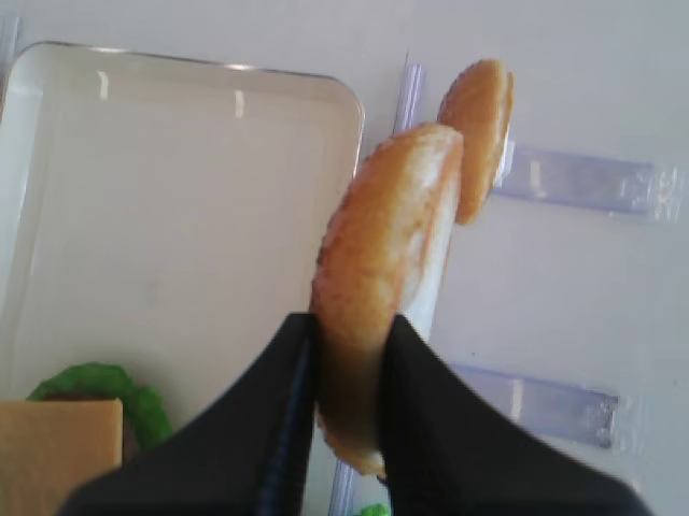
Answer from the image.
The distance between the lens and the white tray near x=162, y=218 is 372 millimeters.
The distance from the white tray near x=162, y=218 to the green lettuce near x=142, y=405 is 126 millimeters.
